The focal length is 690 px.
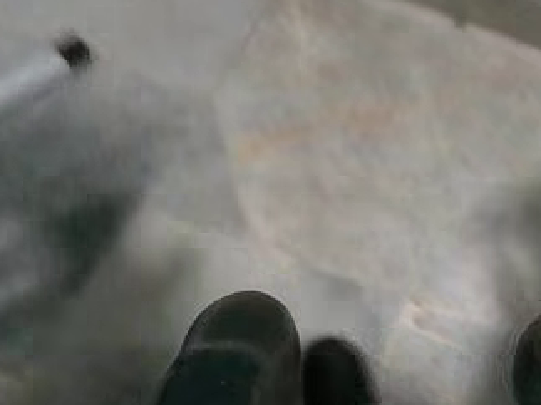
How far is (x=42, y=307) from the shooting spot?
2.153 feet

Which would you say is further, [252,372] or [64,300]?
[64,300]

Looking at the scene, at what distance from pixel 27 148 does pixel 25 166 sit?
1.8 centimetres

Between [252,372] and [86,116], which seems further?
[86,116]

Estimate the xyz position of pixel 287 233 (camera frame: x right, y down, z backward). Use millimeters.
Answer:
(17, 30, -657)

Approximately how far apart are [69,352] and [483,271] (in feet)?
1.297

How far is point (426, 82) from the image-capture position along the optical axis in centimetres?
67.8

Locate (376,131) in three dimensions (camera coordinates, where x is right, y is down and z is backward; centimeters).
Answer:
(10.4, -6.9, -67.2)

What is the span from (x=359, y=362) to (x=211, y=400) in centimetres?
57.9

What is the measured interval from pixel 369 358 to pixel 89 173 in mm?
318

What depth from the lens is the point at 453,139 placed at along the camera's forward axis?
0.665 m

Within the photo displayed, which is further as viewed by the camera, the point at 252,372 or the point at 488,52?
the point at 488,52

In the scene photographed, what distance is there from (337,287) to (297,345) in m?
0.556

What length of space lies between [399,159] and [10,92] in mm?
371

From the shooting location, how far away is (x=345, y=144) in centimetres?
67.1

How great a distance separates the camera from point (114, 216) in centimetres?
67.0

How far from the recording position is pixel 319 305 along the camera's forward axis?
64.1 centimetres

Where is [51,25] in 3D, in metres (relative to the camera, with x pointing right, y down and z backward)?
(-0.209, -0.169, -0.713)

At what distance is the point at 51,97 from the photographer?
2.295ft

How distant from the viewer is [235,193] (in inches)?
26.29

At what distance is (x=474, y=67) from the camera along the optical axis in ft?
2.224
